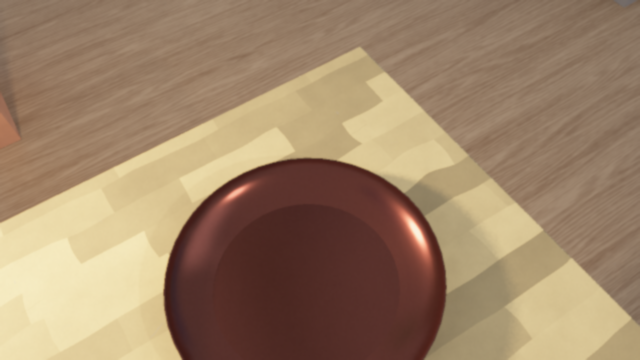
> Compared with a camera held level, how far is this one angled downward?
57°
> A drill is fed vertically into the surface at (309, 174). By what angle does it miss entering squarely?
37°
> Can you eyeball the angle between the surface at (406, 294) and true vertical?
66°
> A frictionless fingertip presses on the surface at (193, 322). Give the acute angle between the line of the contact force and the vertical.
30°
